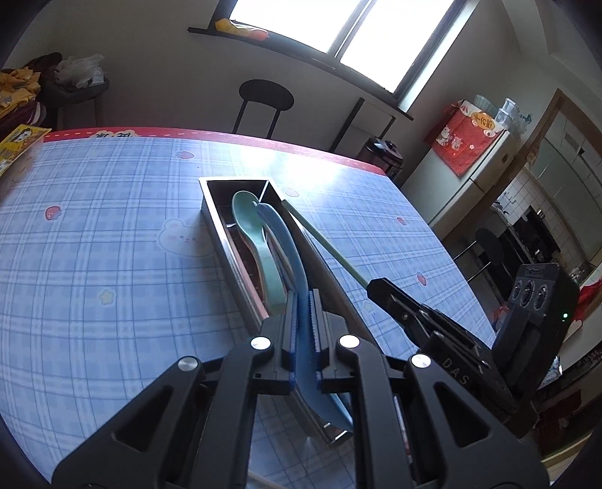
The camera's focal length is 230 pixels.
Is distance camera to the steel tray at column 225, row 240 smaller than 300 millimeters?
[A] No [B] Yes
B
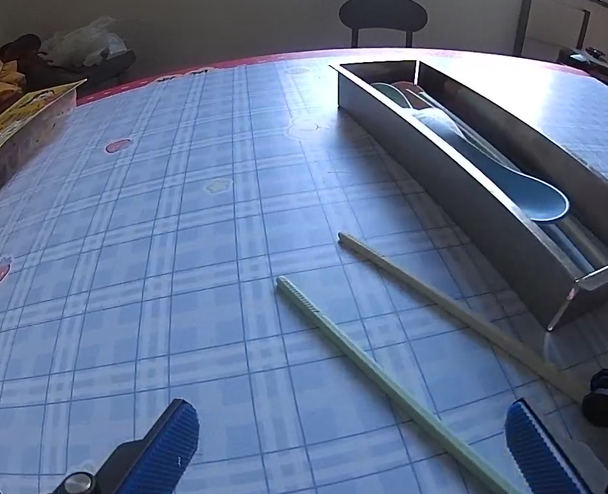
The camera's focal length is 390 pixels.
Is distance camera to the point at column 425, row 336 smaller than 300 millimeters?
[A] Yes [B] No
A
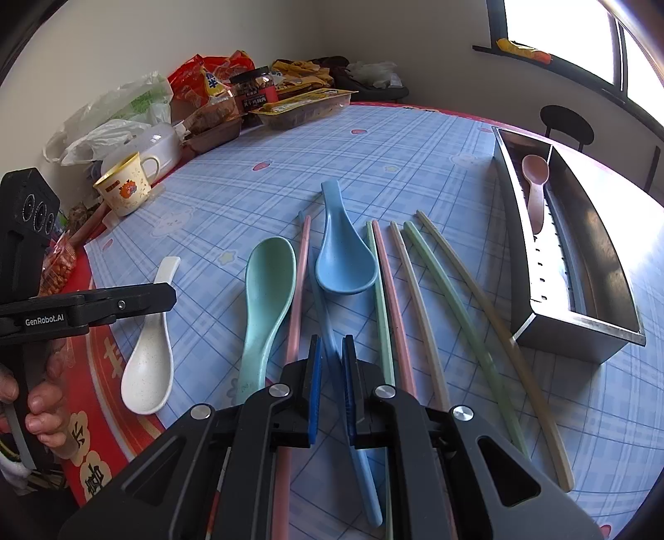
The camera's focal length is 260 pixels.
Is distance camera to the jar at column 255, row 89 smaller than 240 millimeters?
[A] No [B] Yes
A
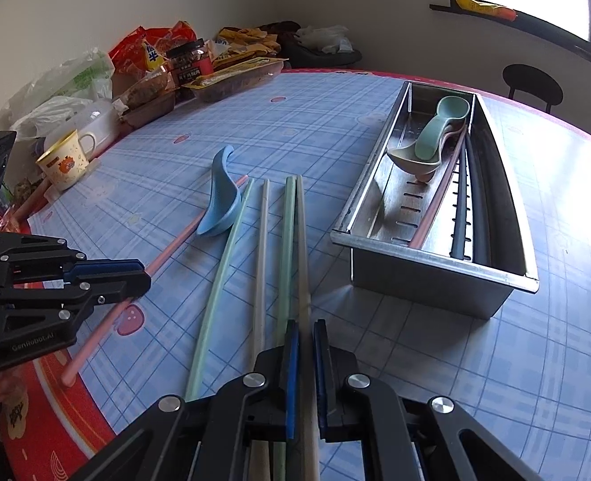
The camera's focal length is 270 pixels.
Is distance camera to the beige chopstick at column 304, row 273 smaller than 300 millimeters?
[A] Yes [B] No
A
